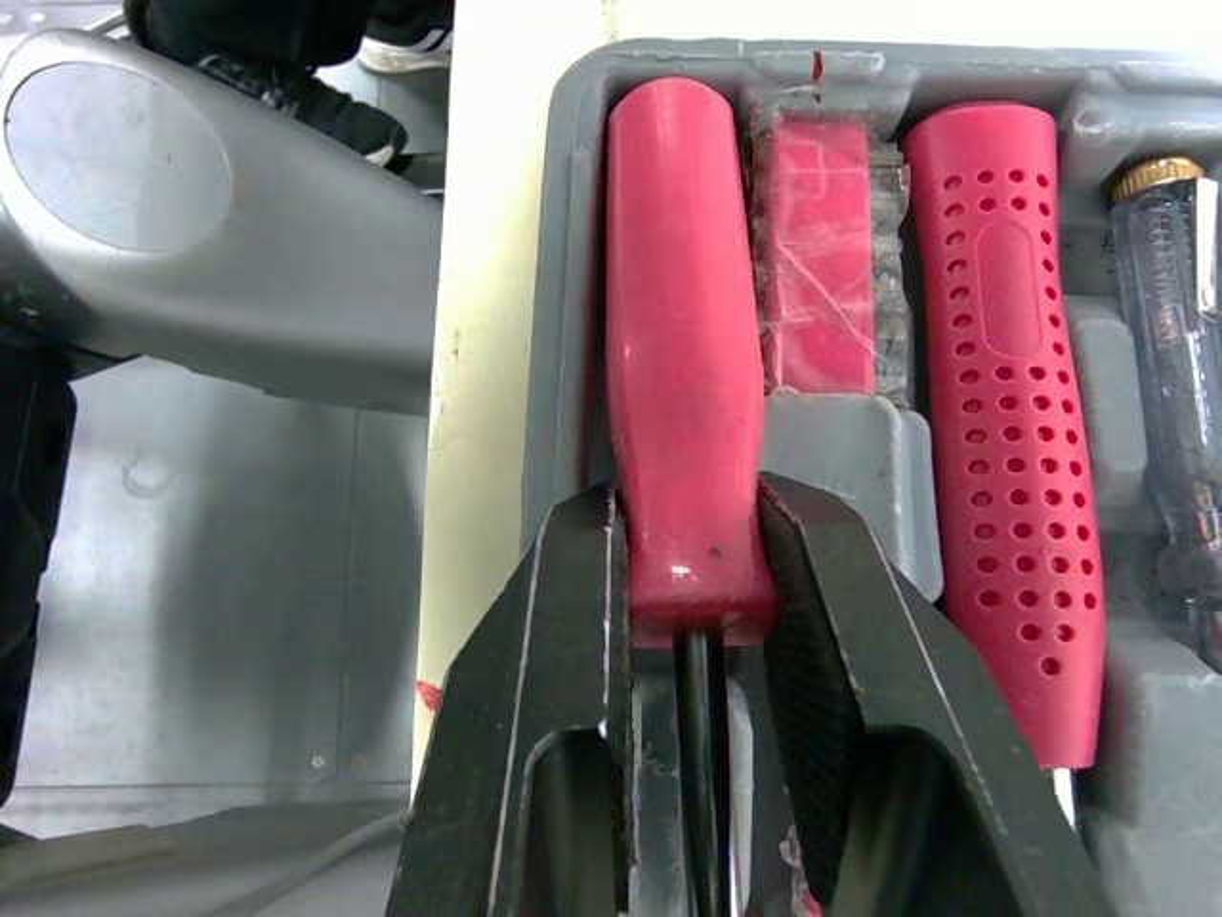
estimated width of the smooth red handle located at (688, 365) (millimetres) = 20
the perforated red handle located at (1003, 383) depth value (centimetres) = 10.6
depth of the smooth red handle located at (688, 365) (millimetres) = 93
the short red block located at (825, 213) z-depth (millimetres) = 113
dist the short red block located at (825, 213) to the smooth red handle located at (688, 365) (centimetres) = 4.0
